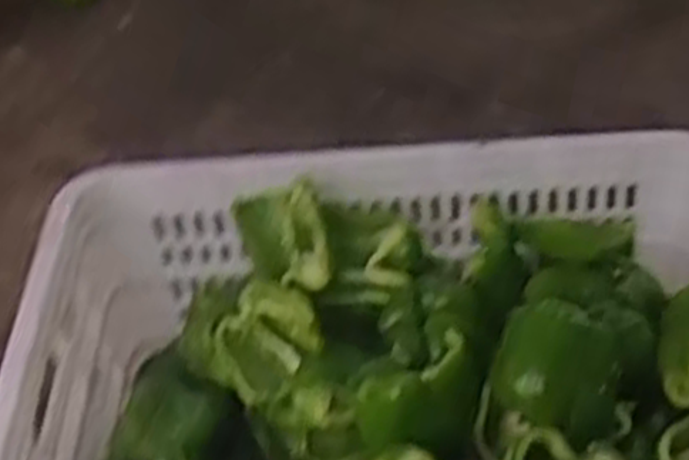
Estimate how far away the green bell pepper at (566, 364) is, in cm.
82.9
